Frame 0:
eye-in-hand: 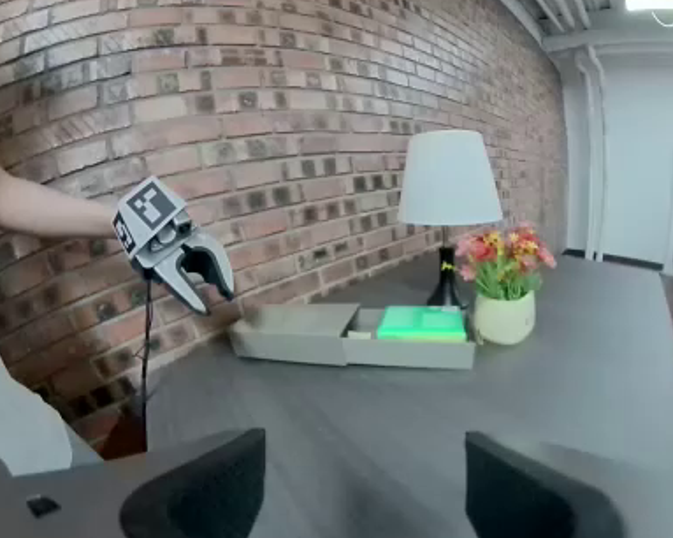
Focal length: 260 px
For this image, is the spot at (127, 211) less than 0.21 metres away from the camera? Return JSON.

{"estimate": false}

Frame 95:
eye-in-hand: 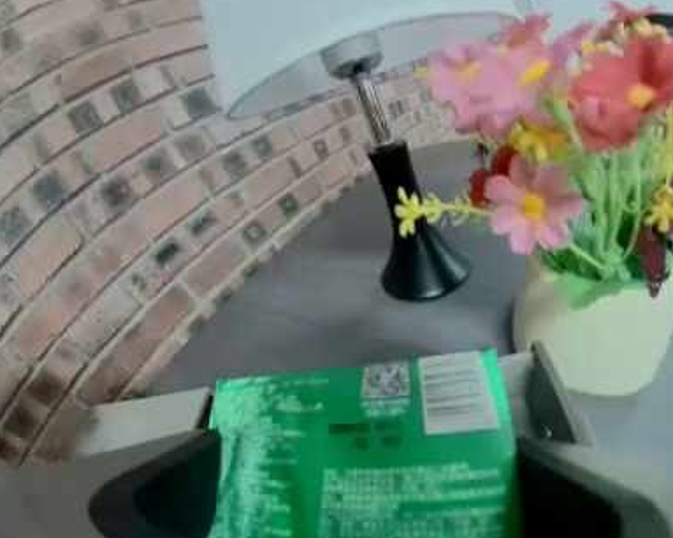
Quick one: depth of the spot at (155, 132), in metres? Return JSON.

{"estimate_m": 0.360}

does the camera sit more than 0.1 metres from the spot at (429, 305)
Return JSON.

{"estimate": true}

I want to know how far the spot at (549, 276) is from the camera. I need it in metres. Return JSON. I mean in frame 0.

{"estimate_m": 0.624}

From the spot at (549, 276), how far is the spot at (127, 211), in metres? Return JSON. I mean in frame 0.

{"estimate_m": 0.940}

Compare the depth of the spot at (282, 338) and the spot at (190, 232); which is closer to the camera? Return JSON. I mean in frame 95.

{"estimate": "spot at (282, 338)"}

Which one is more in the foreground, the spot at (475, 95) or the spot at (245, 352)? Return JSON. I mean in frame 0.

{"estimate": "spot at (245, 352)"}

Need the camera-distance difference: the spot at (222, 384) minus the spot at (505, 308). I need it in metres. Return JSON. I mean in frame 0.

{"estimate_m": 0.058}

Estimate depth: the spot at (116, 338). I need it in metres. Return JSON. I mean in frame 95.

{"estimate_m": 0.328}

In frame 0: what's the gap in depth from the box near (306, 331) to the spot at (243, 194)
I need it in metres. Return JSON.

{"estimate_m": 0.184}

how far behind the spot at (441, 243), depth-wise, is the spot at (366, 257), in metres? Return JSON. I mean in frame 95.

{"estimate_m": 0.114}

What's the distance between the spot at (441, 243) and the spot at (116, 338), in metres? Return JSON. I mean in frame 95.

{"estimate_m": 0.454}

